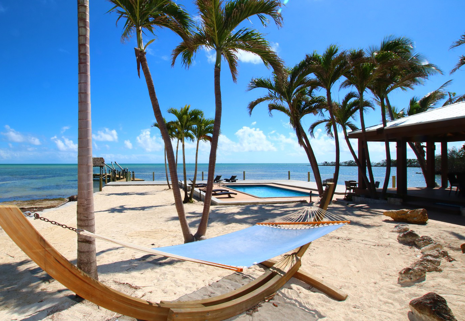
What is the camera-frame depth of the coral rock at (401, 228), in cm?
547.3
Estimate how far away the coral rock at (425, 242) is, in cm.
451.6
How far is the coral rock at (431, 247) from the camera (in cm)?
420.7
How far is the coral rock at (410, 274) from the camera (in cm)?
329.9
